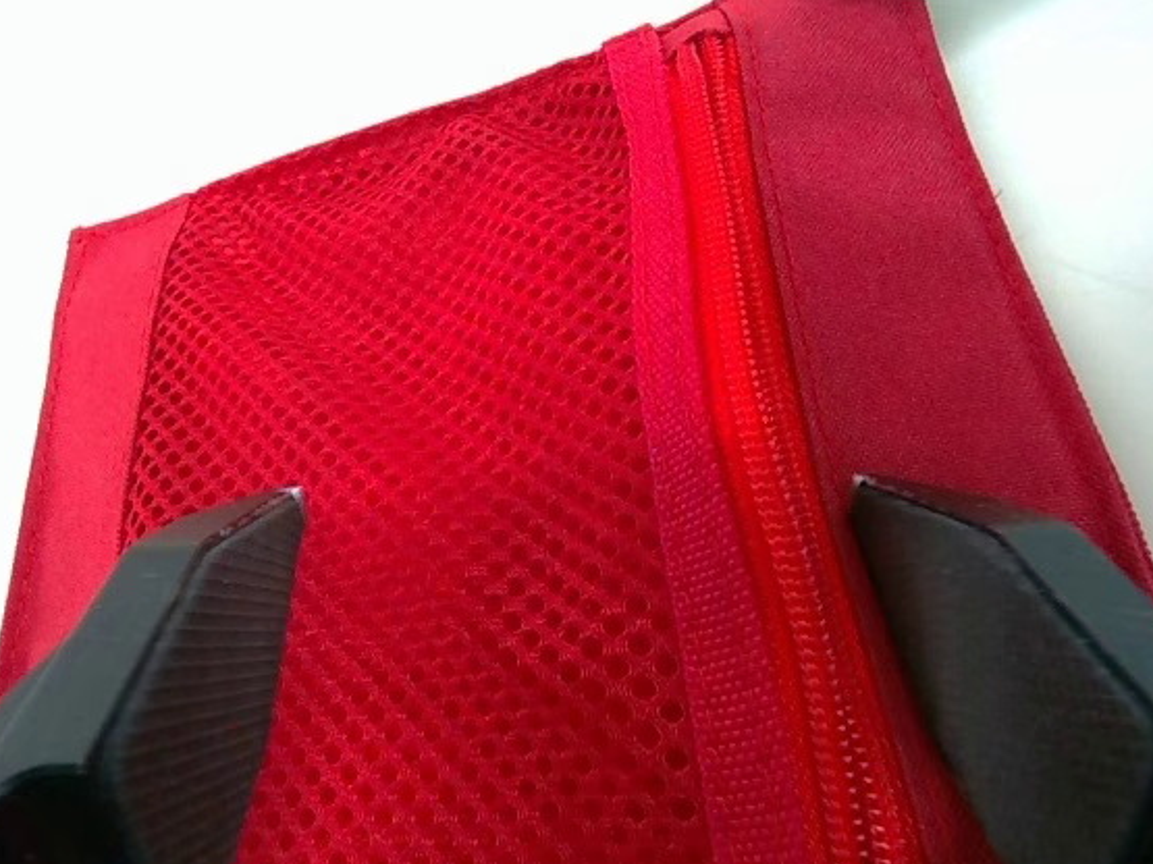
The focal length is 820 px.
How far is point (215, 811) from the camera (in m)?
0.070
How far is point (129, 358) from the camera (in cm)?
15.6
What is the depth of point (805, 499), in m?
0.094
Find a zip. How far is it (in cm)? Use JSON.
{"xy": [865, 850], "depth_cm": 7.8}
